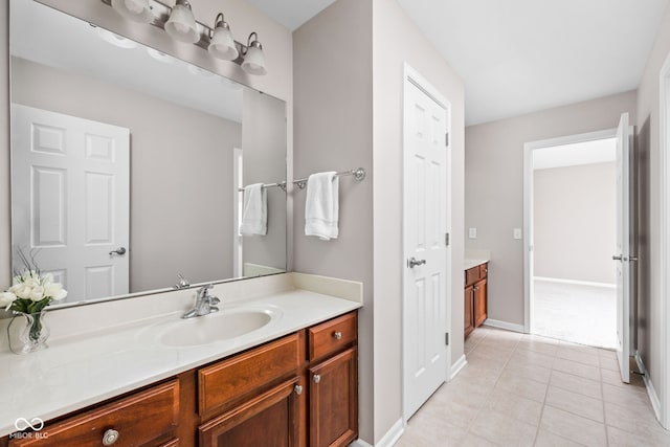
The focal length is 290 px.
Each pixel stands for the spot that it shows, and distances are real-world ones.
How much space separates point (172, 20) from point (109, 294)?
46.2 inches

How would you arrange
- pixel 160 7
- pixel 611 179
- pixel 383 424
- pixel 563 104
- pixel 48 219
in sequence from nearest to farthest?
pixel 48 219, pixel 160 7, pixel 383 424, pixel 563 104, pixel 611 179

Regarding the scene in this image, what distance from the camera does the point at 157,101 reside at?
1.39 m

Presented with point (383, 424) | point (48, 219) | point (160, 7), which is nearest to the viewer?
point (48, 219)

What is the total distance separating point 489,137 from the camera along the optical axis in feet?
11.8

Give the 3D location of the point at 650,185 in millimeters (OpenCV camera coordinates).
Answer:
(2293, -274, 2141)

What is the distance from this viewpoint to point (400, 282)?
5.64ft

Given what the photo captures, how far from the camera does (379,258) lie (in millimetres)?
1554

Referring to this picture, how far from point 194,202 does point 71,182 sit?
488 millimetres

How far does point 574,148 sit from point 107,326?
607cm

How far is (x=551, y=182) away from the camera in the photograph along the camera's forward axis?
625cm

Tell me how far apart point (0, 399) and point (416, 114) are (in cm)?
211

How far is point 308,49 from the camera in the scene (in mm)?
1835

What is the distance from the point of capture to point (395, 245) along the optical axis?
168 centimetres

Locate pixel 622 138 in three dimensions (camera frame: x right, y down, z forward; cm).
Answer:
(219, -65, 224)

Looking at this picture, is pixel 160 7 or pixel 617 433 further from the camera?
pixel 617 433

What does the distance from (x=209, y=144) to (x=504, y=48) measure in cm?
216

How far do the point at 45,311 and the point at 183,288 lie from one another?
48cm

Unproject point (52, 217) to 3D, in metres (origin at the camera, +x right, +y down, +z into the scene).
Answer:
(-1.07, -0.02, 1.12)

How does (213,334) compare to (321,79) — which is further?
(321,79)

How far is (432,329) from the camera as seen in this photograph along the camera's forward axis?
6.81ft

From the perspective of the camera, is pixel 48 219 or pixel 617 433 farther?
pixel 617 433

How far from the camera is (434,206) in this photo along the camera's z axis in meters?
2.12
